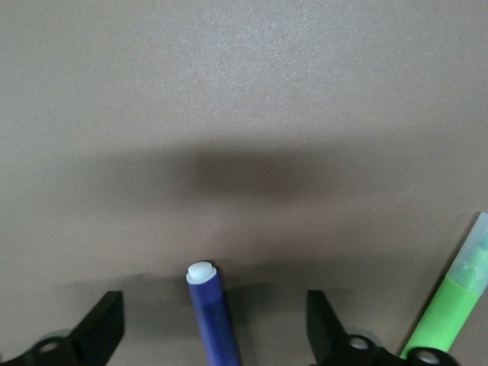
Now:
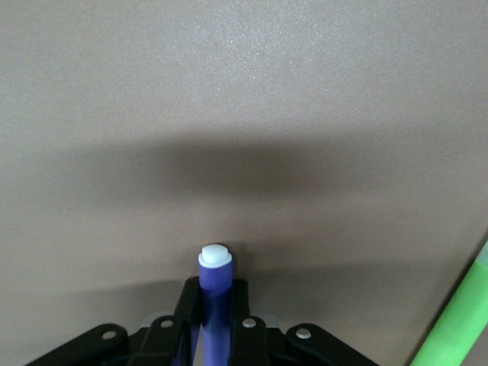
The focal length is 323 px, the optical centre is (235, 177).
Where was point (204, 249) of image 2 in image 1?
[191, 266]
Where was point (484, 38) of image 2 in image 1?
[439, 75]
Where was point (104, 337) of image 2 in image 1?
on the gripper
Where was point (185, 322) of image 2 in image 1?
on the gripper
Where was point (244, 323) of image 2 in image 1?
on the gripper
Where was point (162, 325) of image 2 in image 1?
on the gripper
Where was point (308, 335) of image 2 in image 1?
on the gripper
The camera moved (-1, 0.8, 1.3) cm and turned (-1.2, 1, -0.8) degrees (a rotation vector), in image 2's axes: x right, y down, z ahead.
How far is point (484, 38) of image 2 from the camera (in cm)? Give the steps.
In image 1: (439, 75)
Lens distortion: small
With the camera's turn undone = (439, 75) rotated by (1.2, -1, 0.8) degrees = (434, 71)
Parallax in x = 434 - 484 = -50 px
Pixels from centre = 434 - 235 = 199 px
Depth = (focal length · move right - pixels from centre · move ahead) / parallax = (323 · (-1) - 199 · 1.3) / (-50) = (-323 - 258.7) / (-50) = -581.7 / (-50) = 11.6 cm
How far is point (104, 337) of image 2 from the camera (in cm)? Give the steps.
In image 1: it moves with the camera, so can't triangulate
Estimated depth ≈ 10.8 cm
